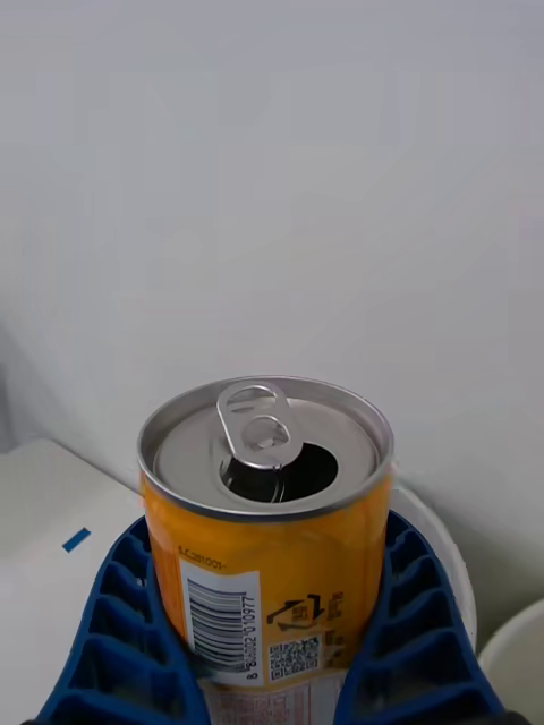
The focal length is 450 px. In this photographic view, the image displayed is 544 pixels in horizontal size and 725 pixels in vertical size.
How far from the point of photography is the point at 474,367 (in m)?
0.294

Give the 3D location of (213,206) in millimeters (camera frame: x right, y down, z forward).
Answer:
(-43, -128, 359)

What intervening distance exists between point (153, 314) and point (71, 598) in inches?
14.03

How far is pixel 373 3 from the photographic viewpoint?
0.236m

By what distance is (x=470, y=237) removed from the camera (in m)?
0.260

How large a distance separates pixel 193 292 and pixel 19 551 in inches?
17.69

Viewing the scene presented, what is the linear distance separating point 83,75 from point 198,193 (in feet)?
0.485

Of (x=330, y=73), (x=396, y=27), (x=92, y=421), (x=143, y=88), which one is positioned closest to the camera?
(x=396, y=27)

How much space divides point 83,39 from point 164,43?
0.091 metres

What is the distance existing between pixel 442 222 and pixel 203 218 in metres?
0.194

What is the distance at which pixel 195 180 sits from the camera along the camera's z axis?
358 millimetres

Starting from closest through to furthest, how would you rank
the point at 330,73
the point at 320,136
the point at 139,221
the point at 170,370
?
the point at 330,73 < the point at 320,136 < the point at 139,221 < the point at 170,370

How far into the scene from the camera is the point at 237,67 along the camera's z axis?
0.966 ft

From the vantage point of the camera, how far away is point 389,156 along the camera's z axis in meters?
0.266

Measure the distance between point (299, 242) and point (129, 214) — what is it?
0.613 ft

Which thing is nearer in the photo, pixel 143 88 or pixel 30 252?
pixel 143 88

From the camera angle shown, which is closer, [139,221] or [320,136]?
[320,136]

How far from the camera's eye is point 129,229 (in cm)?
42.9

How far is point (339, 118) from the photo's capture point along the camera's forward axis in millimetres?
273

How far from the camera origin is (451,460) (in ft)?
1.114

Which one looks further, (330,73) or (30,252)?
(30,252)

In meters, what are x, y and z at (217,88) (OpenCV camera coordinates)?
(-0.035, -0.195, 0.311)

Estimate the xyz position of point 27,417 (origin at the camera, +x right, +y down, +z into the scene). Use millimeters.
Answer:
(-451, 98, 834)
